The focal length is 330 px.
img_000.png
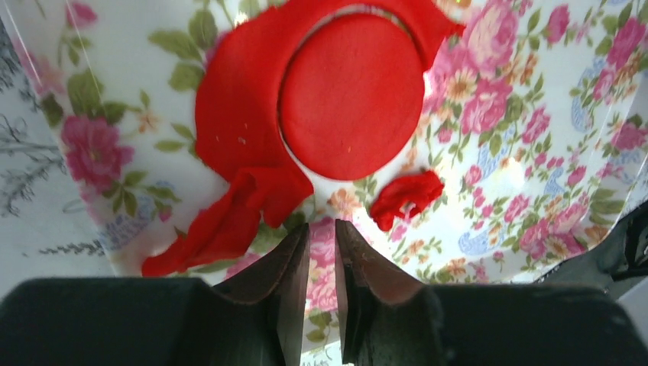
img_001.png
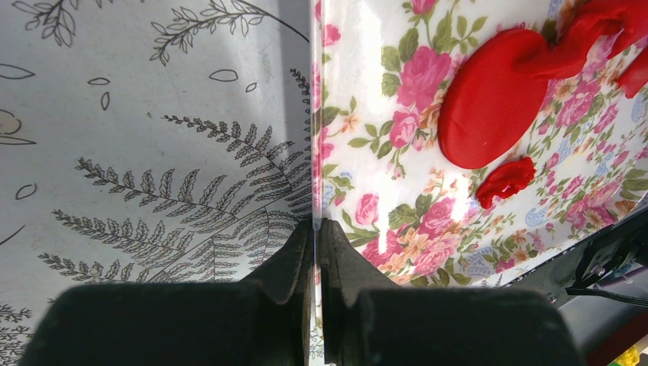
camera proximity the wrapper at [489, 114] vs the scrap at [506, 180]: the wrapper
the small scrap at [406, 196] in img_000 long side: 3.8 cm
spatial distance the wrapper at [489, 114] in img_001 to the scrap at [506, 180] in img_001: 5.7 cm
